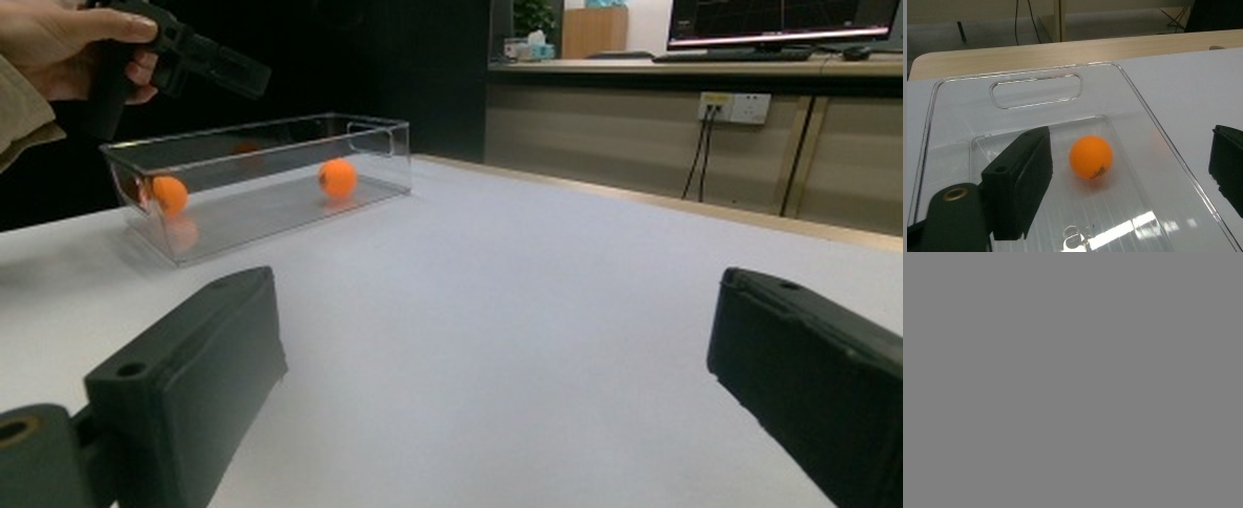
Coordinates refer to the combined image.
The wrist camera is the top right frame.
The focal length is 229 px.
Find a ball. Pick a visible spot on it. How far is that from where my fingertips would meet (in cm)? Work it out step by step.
Where the fingertips would meet: at (1128, 141), depth: about 11.4 cm
Ball: at (1090, 158), depth: about 20.4 cm
Forward = object depth - fingertip depth = 20.4 - 11.4 = 9.0 cm
Right of the fingertips: about -2.6 cm
Down from the fingertips: about 2.1 cm
Distance = sqrt(forward^2 + right^2 + down^2) = sqrt(9.0^2 + (-2.6)^2 + 2.1^2) = 9.6 cm
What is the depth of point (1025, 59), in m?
0.376
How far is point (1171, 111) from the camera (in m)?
0.309
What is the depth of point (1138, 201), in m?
0.219
